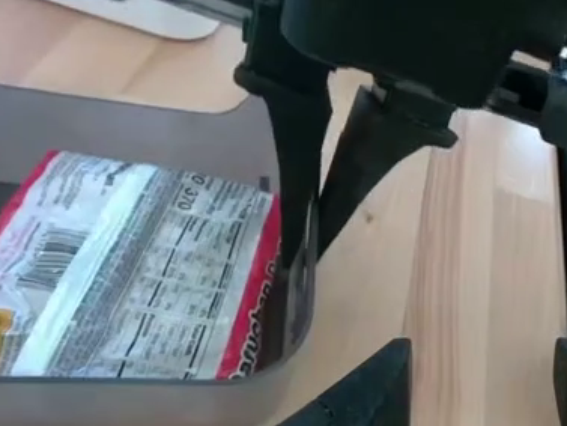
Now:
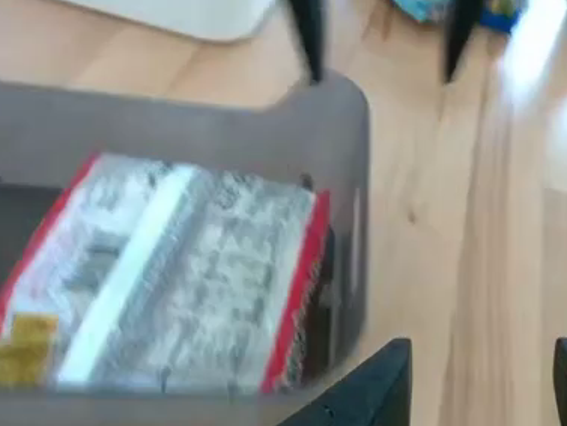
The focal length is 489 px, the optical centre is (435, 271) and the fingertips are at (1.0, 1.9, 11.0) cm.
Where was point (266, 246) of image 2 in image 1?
[224, 245]
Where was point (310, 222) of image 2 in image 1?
[267, 222]
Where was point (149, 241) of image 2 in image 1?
[106, 239]
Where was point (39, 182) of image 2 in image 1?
out of view
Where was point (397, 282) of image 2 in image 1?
[353, 280]
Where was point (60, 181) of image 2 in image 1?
[15, 177]
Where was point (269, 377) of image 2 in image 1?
[225, 368]
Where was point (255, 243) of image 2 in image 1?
[213, 242]
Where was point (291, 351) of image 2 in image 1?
[245, 345]
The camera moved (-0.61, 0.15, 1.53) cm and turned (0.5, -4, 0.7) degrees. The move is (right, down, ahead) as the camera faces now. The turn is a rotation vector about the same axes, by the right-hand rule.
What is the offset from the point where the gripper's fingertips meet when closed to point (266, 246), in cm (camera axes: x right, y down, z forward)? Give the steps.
Same point in image 1: (224, 245)
Lens distortion: small
Without the rotation = (224, 245) rotated by (-0.5, 4, -0.7) degrees = (263, 252)
Shift in y = 252 − 246 = 6 px, too small to triangulate
Estimated depth ≈ 20.0 cm
Right of the camera = (x − centre x) × depth / focal length = (266 − 435) × 20.0 / 489 = -6.9 cm
Down from the camera = (y − centre y) × depth / focal length = (246 − 271) × 20.0 / 489 = -1.0 cm
From the fingertips = (right, down, depth) − fingertips = (-6.9, -1.0, 20.0) − (1.0, 1.9, 11.0) = (-7.9, -2.9, 9.0) cm
Would closing now pinch that exact spot? no
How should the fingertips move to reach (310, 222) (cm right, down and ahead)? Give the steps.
Same point in image 1: (267, 222)
Lens distortion: small
Without the rotation = (267, 222) rotated by (-0.5, 4, -0.7) degrees = (304, 229)
Shift in y = 229 − 222 = 7 px, too small to triangulate
Estimated depth ≈ 21.2 cm
Right of the camera = (x − centre x) × depth / focal length = (310 − 435) × 21.2 / 489 = -5.4 cm
Down from the camera = (y − centre y) × depth / focal length = (222 − 271) × 21.2 / 489 = -2.1 cm
From the fingertips = (right, down, depth) − fingertips = (-5.4, -2.1, 21.2) − (1.0, 1.9, 11.0) = (-6.4, -4.0, 10.2) cm
Would closing now pinch that exact spot? no
